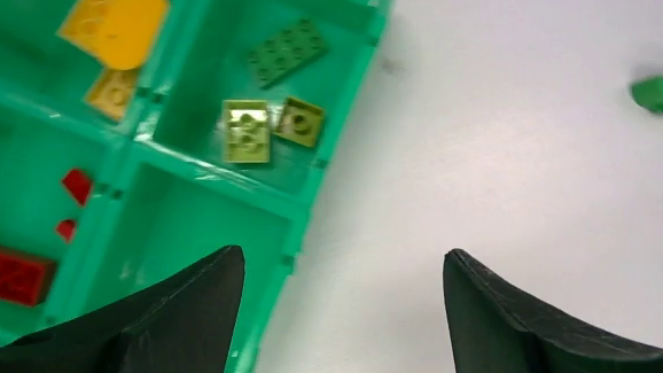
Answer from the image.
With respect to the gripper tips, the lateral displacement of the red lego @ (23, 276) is 24 centimetres left.
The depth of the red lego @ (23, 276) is 32 centimetres.
